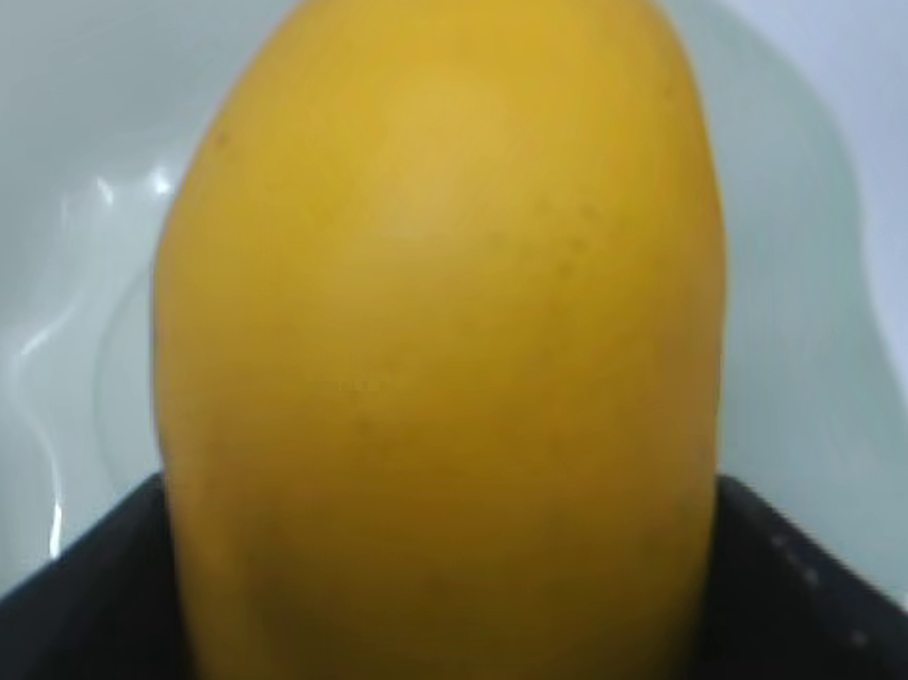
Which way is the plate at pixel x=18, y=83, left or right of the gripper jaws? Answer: I'd say left.
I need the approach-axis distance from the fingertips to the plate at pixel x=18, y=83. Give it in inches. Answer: 4.0 in from the fingertips.
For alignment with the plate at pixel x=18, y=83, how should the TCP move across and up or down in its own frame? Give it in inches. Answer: You'd move 3.4 in left and 1.8 in up.
